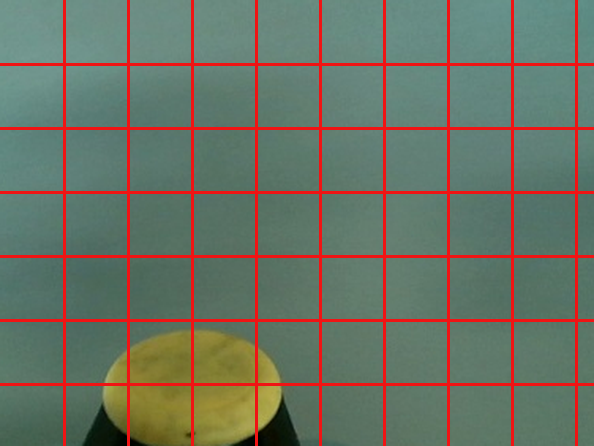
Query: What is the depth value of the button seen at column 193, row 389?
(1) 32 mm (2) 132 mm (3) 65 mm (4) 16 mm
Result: (2) 132 mm
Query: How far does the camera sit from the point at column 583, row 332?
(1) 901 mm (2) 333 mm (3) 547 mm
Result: (2) 333 mm
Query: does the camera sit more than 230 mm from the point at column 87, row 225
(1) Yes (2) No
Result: (1) Yes
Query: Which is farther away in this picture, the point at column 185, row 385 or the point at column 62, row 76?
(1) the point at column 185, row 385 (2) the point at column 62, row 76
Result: (2) the point at column 62, row 76
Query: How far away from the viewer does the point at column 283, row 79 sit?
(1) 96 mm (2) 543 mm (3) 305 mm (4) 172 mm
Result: (3) 305 mm
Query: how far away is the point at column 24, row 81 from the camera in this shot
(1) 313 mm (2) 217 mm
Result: (1) 313 mm
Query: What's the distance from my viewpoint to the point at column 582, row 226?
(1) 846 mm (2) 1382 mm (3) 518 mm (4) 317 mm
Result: (4) 317 mm
